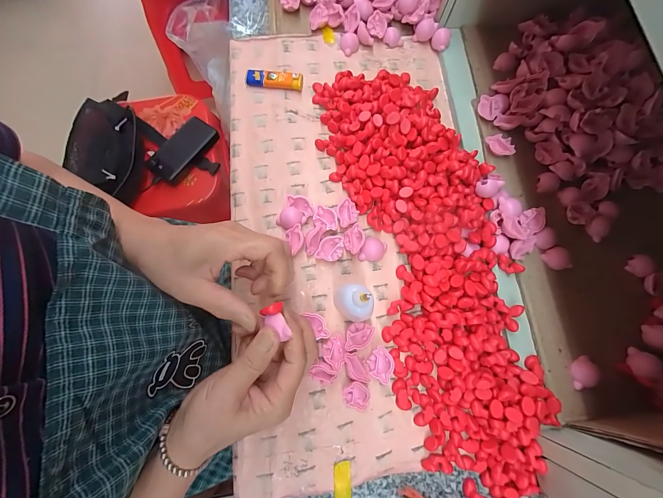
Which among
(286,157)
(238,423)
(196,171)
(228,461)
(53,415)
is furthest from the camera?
(196,171)

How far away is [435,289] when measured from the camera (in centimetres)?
32.8

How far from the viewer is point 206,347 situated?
1.041ft

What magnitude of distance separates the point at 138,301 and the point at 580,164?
517 millimetres

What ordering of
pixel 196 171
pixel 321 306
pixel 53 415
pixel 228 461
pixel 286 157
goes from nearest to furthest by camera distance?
pixel 53 415, pixel 321 306, pixel 286 157, pixel 228 461, pixel 196 171

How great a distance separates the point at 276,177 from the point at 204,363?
0.24 metres

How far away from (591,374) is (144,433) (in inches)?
17.53

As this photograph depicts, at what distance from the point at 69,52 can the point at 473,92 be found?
2208 mm

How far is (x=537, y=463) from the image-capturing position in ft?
0.98

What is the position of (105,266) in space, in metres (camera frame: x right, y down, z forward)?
(-0.163, 0.013, 0.212)

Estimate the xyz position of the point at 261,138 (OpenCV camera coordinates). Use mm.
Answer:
(-94, -150, 395)

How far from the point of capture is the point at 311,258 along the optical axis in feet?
1.17

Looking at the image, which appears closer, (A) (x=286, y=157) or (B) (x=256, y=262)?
(B) (x=256, y=262)

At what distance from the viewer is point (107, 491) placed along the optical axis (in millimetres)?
192

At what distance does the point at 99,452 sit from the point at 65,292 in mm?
113

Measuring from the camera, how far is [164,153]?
0.64 m

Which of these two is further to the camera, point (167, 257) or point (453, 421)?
point (453, 421)

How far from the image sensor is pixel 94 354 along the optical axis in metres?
0.20

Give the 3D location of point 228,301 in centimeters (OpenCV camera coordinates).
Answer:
(-8.5, 4.3, 23.9)

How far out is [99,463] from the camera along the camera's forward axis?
20.0 centimetres

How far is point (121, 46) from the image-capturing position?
5.513ft

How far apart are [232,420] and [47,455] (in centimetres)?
10.5

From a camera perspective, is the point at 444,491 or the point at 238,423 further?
the point at 444,491
